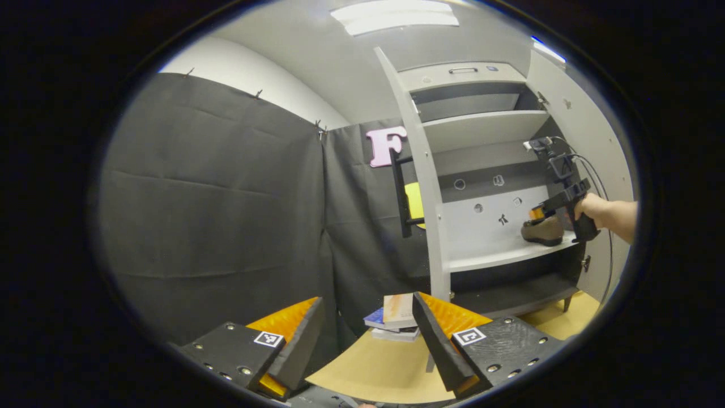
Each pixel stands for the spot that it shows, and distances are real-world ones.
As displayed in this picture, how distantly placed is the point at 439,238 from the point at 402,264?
0.899 metres

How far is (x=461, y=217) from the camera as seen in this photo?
2.171 ft

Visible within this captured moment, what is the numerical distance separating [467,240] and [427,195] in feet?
1.850

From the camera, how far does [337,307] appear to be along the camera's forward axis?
1173mm

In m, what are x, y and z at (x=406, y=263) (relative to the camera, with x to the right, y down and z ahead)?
(0.270, 0.391, 1.027)

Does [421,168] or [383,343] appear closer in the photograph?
[421,168]

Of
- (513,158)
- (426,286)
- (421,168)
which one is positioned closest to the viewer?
(421,168)

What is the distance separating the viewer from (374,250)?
44.37 inches

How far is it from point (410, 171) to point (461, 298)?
34.46 inches

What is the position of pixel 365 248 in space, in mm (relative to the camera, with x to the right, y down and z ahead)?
(21, 308, 1154)

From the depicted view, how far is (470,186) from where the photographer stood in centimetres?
65.2

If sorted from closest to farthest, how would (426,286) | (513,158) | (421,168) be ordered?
(421,168) < (513,158) < (426,286)

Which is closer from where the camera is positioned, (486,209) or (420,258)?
(486,209)

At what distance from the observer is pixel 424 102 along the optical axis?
63.2 centimetres

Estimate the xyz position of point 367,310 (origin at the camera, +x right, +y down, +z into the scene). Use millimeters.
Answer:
(35, 819, 1078)

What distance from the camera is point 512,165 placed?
56.4 cm

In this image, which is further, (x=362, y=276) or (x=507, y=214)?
(x=362, y=276)

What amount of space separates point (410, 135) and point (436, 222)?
0.476 ft

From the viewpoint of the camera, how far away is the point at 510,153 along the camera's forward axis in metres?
0.569

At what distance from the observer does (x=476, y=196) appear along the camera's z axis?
639 millimetres

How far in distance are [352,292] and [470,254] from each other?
865 millimetres

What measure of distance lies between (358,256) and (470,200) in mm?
806

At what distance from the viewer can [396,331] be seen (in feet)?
1.928
